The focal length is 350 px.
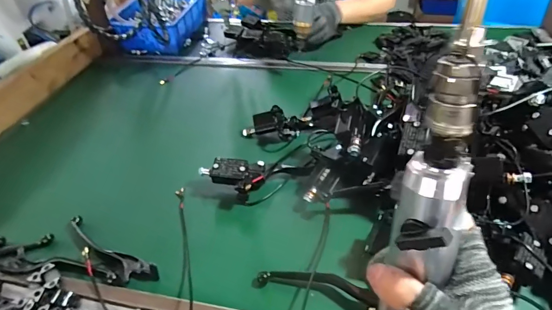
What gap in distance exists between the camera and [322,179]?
1.787 feet

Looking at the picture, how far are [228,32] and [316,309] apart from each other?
0.80m

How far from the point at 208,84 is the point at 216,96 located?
0.06 m

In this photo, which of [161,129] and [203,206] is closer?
[203,206]

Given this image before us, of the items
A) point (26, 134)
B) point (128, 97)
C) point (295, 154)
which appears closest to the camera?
point (295, 154)

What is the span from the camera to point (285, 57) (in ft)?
3.04

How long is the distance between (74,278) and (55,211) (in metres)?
0.16

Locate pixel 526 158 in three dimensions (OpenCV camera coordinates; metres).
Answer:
(0.347, 0.004, 0.490)

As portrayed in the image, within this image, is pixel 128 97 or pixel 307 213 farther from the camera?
pixel 128 97

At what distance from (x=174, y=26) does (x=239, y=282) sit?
75.1 cm

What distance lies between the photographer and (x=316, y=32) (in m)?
0.89

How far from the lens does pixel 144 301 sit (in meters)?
0.45

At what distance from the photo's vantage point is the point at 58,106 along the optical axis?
83.9cm

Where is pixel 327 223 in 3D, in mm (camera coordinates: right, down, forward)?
(75, 101, 522)

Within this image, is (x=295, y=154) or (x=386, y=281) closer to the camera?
(x=386, y=281)

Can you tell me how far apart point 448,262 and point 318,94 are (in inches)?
24.33

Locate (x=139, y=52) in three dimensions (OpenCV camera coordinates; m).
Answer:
(-0.389, -0.293, 1.007)

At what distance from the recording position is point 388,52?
90.7 centimetres

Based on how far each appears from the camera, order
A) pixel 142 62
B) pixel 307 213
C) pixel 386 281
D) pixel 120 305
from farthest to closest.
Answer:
pixel 142 62
pixel 307 213
pixel 120 305
pixel 386 281

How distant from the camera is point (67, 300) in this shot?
0.45m

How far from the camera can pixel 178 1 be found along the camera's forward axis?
1.17 meters

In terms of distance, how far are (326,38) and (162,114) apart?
1.509ft

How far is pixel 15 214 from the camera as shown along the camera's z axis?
583mm
